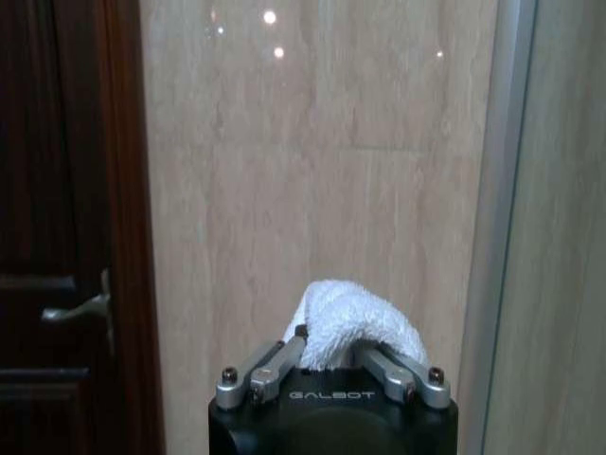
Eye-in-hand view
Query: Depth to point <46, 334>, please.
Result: About 57.8 centimetres.
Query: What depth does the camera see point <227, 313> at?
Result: That's 48.3 centimetres.
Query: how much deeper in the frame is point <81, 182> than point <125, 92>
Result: Around 12.5 centimetres, I think.
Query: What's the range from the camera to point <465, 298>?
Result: The depth is 48.8 centimetres.
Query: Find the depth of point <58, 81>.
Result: Approximately 52.2 centimetres.
